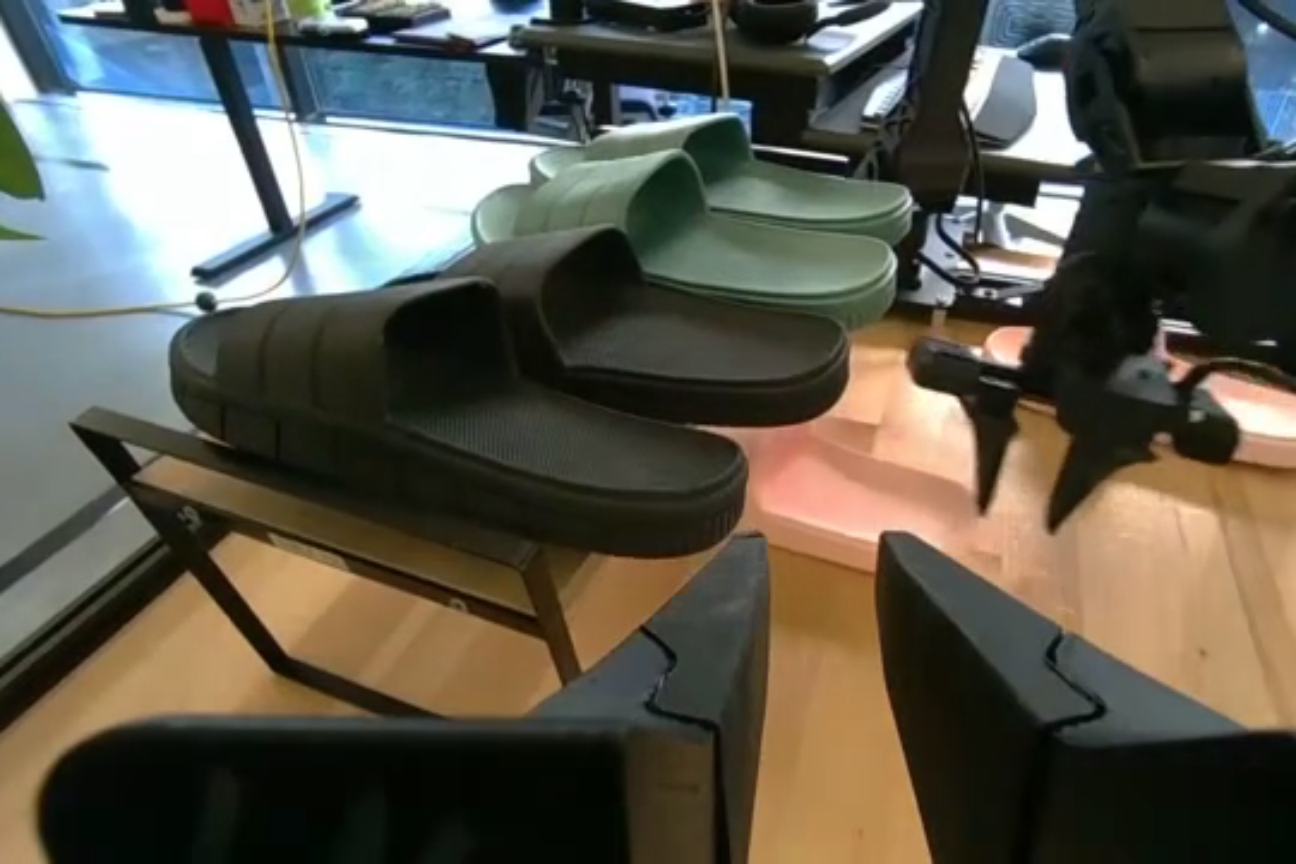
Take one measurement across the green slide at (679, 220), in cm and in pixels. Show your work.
Physical size ≈ 21.1 cm
Edge pixels: (534, 187), (896, 271)
Size in the image = sqrt((896 - 534)^2 + (271 - 187)^2) = 372 px
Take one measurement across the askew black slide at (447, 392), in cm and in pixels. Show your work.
Physical size ≈ 21.5 cm
Edge pixels: (196, 319), (744, 478)
Size in the image = sqrt((744 - 196)^2 + (478 - 319)^2) = 571 px
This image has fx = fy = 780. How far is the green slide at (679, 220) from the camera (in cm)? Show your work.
Distance = focal length * physical size / size in the image = 780 * 21.1 / 372 = 44.2 cm
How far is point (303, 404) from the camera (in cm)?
26.5
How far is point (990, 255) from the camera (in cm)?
85.1
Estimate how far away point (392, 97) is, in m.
3.511
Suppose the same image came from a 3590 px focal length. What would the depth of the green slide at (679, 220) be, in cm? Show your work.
Distance = focal length * physical size / size in the image = 3590 * 21.1 / 372 = 203.6 cm
